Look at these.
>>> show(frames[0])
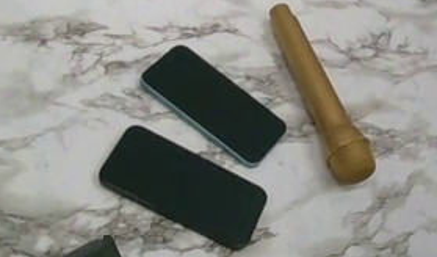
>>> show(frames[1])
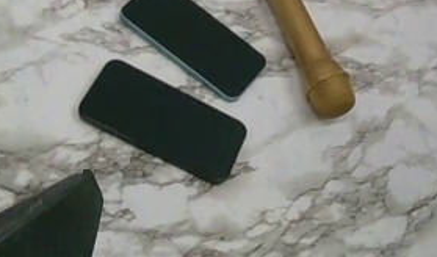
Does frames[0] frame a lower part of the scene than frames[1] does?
no
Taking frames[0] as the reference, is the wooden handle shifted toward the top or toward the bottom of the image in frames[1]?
toward the top
